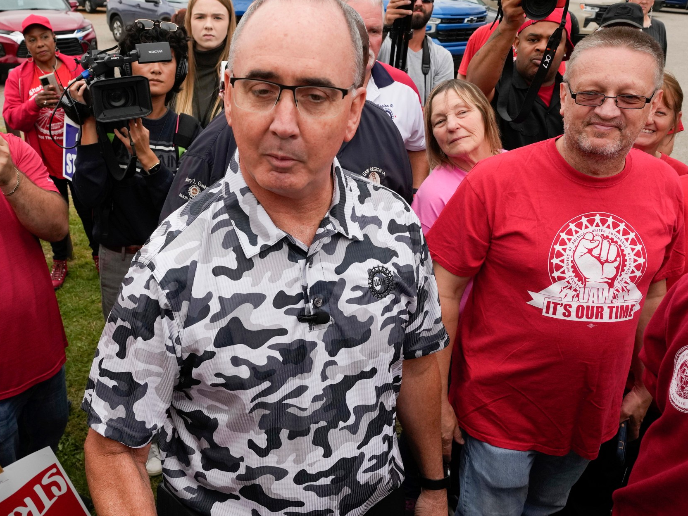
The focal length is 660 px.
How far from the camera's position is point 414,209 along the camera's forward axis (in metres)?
2.89

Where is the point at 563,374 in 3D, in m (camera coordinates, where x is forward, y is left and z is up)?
(2.24, -0.75, -0.40)

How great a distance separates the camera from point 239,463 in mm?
1536

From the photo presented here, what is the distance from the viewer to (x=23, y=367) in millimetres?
2780

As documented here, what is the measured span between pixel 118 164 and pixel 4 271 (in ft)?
2.32

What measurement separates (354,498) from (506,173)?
1209 mm

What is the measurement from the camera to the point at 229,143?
249cm

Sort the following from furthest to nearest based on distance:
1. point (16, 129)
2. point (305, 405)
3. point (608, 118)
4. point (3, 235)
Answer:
point (16, 129) → point (3, 235) → point (608, 118) → point (305, 405)

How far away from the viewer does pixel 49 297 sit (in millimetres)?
2894

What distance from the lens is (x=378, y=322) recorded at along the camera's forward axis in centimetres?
161

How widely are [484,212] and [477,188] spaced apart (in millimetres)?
88

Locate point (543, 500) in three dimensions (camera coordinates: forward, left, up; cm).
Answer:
(254, -77, -94)

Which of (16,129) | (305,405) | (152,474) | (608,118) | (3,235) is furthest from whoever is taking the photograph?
(16,129)

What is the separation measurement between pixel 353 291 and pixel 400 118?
78.7 inches

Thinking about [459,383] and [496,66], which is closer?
[459,383]

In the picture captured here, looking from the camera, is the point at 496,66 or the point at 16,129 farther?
the point at 16,129

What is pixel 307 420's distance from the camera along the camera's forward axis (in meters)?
1.54

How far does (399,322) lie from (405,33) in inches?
117

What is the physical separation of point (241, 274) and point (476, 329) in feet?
3.93

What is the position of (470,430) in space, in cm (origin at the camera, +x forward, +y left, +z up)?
(242, -47, -64)

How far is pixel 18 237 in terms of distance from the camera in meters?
2.72

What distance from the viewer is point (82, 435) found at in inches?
147
